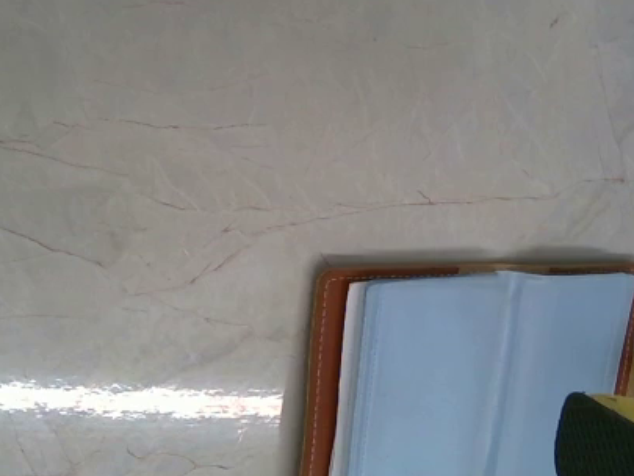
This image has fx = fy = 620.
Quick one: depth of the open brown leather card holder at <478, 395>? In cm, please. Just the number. 23.9
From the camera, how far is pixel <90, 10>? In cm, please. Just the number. 15.4
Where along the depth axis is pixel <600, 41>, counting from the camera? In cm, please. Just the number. 24.1
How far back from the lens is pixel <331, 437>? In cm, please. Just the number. 21.4
